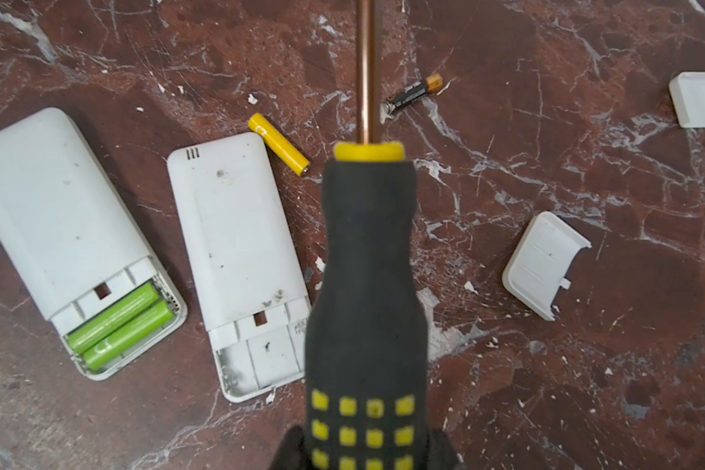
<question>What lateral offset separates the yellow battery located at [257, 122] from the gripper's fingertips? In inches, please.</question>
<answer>left by 2.3 inches</answer>
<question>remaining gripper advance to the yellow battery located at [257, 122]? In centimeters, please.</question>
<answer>18.3 centimeters</answer>
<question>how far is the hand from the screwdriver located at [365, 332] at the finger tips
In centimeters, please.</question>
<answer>3.8 centimeters</answer>
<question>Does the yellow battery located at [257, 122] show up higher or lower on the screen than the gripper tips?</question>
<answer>higher</answer>
